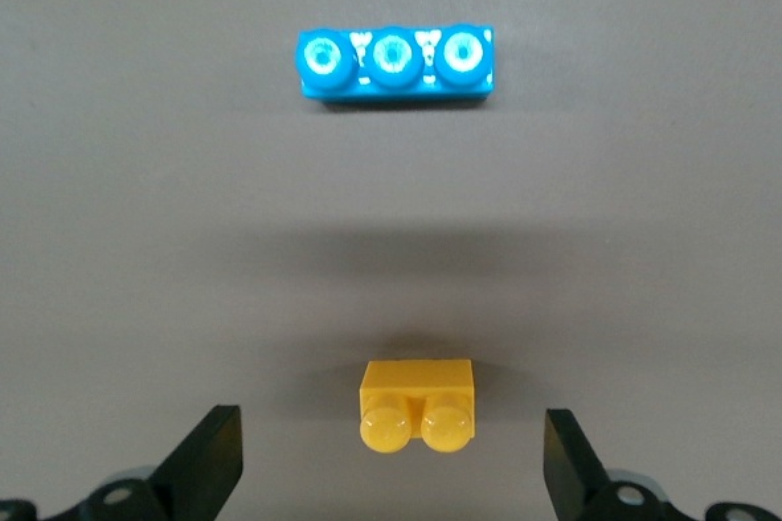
Compute the x-y correction (gripper frame, no approach) needed to point the gripper at the blue three-stud brick. Roughly is fine. Use a full sentence.
In the wrist camera view, aligning the jaws with the blue three-stud brick takes a move of 8 millimetres to the left and 129 millimetres up.
Is 180 millimetres more than the distance from the fingertips to the block at (410,398)? Return a boolean.
true
how far in front of the tool tip is the blue three-stud brick, along the approach
Roughly is fine. Use a full sentence.
In the pointing direction, the distance still to close between the jaws and the blue three-stud brick is 80 millimetres.
